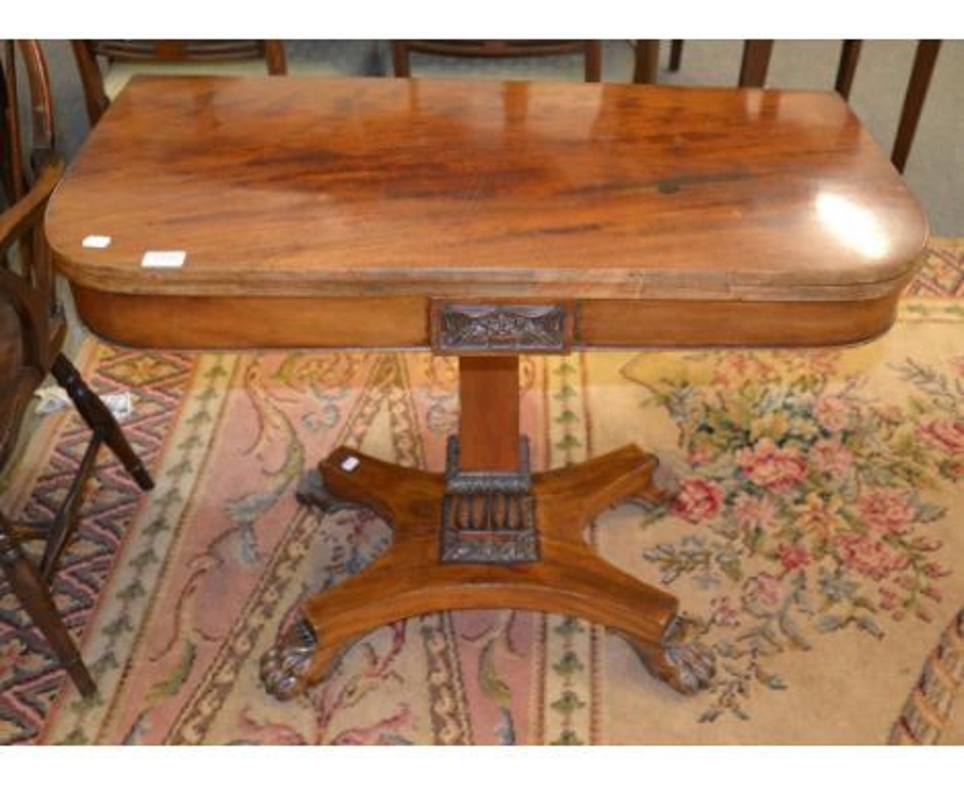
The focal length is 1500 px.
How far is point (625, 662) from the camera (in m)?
2.010
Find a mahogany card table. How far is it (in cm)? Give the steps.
Position in the image: (480, 287)
Edge pixels: (60, 268), (894, 299)
Span in the image = √((894 − 60)² + (299 − 268)²) = 835 px
Real span ≈ 92.6 cm
Distance = focal length × real span / span in the image = 1500 × 92.6 / 835 = 166.3 cm
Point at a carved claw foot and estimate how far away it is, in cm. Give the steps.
Position in the image: (680, 660)
Edge pixels: (664, 633), (707, 685)
Span in the image = √((707 − 664)² + (685 − 633)²) = 67 px
Real span ≈ 8.8 cm
Distance = focal length × real span / span in the image = 1500 × 8.8 / 67 = 197.0 cm
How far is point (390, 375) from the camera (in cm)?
251.9
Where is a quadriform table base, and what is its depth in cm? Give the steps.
Position in the image: (485, 546)
Edge pixels: (303, 501), (666, 493)
Span in the image = √((666 − 303)² + (501 − 493)²) = 363 px
Real span ≈ 48.2 cm
Distance = focal length × real span / span in the image = 1500 × 48.2 / 363 = 199.2 cm
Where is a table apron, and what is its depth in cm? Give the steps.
Position in the image: (415, 322)
Edge pixels: (81, 316), (890, 322)
Span in the image = √((890 − 81)² + (322 − 316)²) = 809 px
Real span ≈ 86.0 cm
Distance = focal length × real span / span in the image = 1500 × 86.0 / 809 = 159.5 cm
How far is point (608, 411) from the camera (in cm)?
244.0
